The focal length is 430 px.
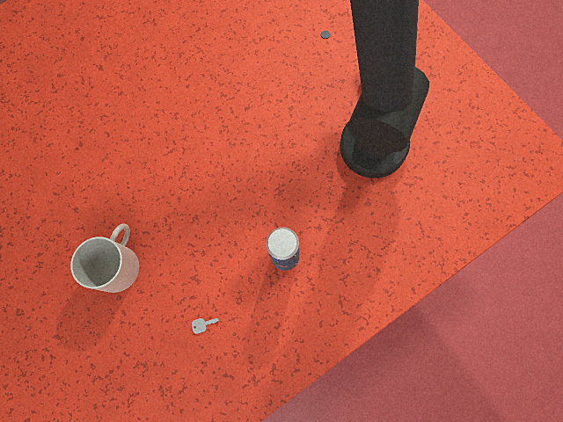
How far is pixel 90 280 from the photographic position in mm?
789

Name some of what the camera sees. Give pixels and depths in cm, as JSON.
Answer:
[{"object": "key", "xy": [201, 324], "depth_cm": 78.2}, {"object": "mug", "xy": [105, 263], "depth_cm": 82.0}, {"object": "can", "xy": [283, 248], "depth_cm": 68.0}]

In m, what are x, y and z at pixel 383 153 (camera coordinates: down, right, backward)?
(-0.106, 0.187, -0.795)

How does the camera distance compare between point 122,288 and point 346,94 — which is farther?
point 346,94

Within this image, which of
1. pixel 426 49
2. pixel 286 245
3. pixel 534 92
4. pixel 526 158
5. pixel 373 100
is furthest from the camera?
pixel 534 92

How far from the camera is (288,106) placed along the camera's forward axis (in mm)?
895

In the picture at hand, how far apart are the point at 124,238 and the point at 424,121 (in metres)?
0.631

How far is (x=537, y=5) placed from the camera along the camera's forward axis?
171.2 centimetres

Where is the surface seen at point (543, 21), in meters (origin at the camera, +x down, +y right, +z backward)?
(-0.742, 1.025, -1.691)

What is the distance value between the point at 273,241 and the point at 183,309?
24.0cm

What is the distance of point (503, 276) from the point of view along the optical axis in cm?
143.9

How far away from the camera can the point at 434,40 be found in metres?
0.922

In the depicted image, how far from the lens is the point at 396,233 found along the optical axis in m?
0.814

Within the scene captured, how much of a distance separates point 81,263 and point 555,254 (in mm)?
1447

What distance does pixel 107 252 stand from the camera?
0.826 meters

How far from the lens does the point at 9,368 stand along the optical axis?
0.781 m

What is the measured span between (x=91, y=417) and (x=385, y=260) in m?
0.590

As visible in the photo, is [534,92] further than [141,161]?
Yes
